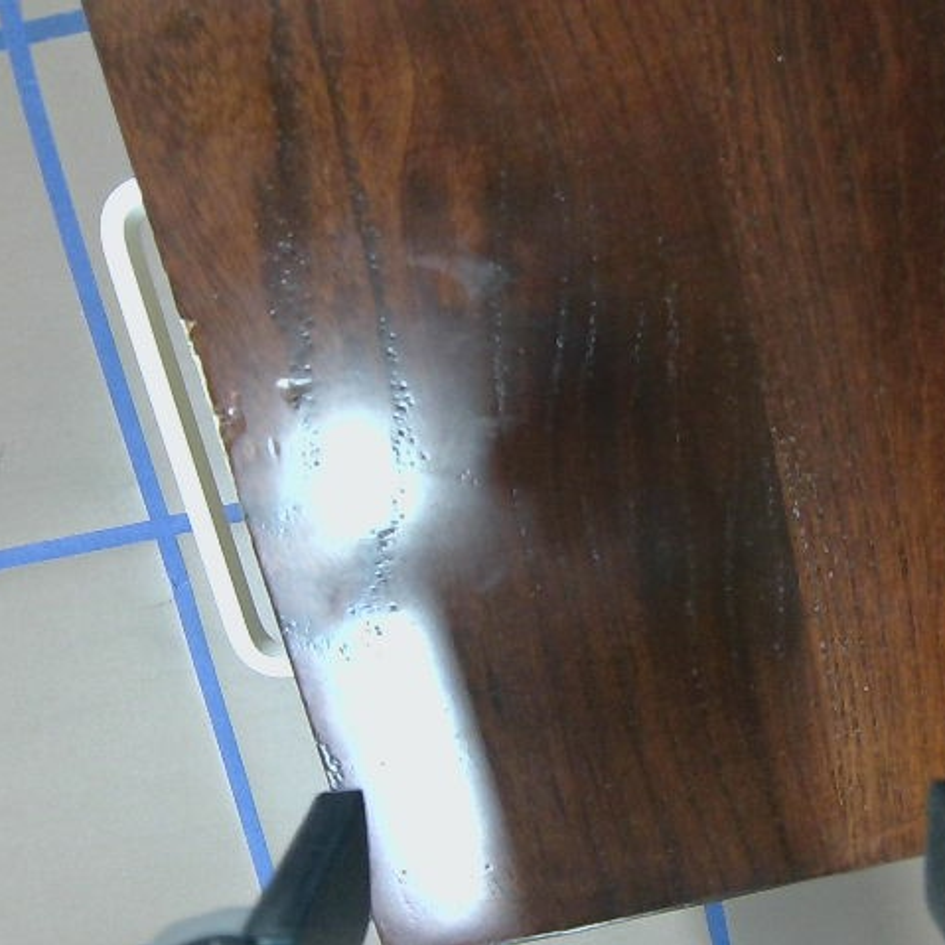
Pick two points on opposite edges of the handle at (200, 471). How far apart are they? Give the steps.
Real span: about 16.1 cm
Edges: (112, 194), (264, 673)
Span in the image = sqrt((264 - 112)^2 + (673 - 194)^2) = 503 px
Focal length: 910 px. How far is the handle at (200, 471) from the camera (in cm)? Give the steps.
Depth = focal length * real span / span in the image = 910 * 16.1 / 503 = 29.1 cm
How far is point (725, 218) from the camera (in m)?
0.239
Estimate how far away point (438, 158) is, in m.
0.234
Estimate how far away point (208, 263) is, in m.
0.239
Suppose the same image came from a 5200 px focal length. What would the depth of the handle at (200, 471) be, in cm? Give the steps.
Depth = focal length * real span / span in the image = 5200 * 16.1 / 503 = 166.4 cm
